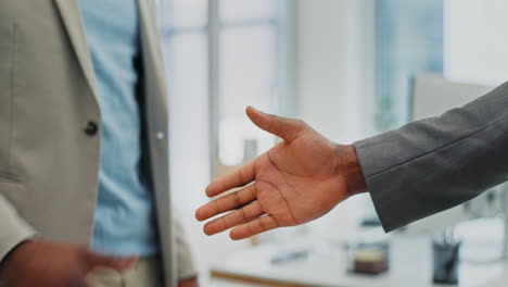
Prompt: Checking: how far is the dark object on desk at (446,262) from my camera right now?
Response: 2.10 meters

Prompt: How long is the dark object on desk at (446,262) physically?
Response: 0.10 meters

